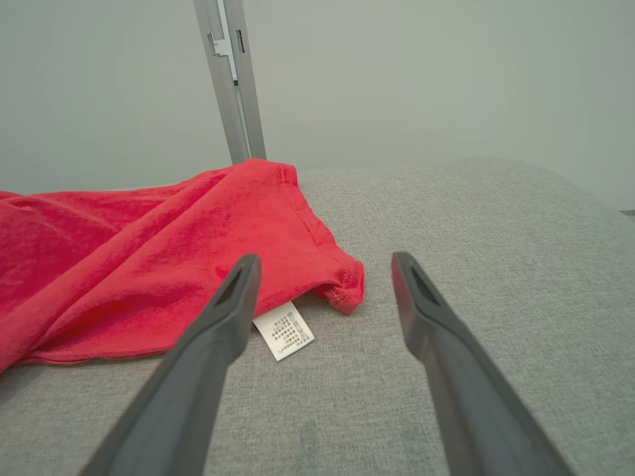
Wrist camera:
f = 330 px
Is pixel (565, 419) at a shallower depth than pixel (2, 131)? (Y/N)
Y

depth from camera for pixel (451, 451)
Looks like 63 millimetres.

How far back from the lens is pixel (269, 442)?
153 millimetres.

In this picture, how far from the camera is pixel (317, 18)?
About 547 millimetres.

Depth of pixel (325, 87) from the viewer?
Roughly 611 millimetres from the viewpoint.

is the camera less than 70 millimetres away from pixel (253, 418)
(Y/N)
N

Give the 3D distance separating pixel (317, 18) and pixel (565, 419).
The distance is about 617 millimetres.

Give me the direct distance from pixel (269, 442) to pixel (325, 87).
roughly 597 millimetres

